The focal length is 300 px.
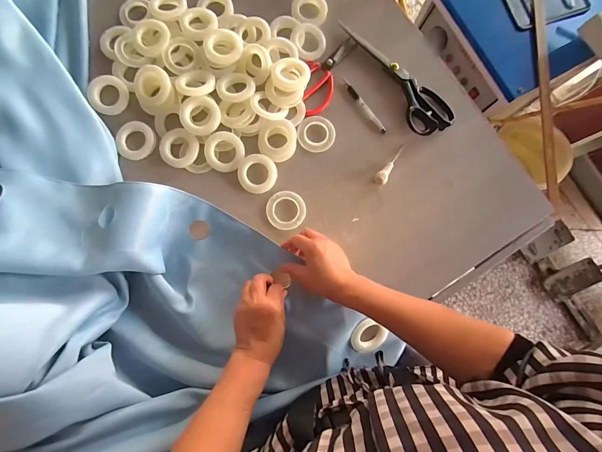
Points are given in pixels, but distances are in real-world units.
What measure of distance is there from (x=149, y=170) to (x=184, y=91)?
0.158 m

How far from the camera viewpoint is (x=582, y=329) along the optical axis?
1.371 meters

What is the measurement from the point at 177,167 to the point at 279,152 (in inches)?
7.43

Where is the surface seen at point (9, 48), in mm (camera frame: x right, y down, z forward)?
(-484, -293, 505)

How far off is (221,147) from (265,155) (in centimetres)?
8.4

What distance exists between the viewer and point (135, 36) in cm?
56.8

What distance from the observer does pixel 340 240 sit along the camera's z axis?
21.64 inches

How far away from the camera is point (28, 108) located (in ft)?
1.637

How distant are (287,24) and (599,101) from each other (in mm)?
765

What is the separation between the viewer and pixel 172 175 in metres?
0.568

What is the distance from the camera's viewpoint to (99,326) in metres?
0.438

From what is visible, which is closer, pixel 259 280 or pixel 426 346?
pixel 426 346

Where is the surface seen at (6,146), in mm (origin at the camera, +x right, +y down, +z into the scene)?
(-463, -125, 479)

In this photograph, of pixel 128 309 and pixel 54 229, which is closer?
pixel 54 229

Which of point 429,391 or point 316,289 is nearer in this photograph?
point 429,391

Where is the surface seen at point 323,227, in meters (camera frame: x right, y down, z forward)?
(0.041, 0.003, 0.554)

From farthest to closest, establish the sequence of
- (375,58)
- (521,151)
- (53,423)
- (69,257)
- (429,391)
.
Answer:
(521,151)
(375,58)
(69,257)
(53,423)
(429,391)

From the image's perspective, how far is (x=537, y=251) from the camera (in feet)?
4.459

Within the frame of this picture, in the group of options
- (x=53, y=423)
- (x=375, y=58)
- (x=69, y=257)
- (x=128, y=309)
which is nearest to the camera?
(x=53, y=423)

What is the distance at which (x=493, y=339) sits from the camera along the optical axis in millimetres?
335

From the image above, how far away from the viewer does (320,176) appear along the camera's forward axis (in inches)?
22.36

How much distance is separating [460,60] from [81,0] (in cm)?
93.3

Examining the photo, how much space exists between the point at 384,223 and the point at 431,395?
0.353 metres
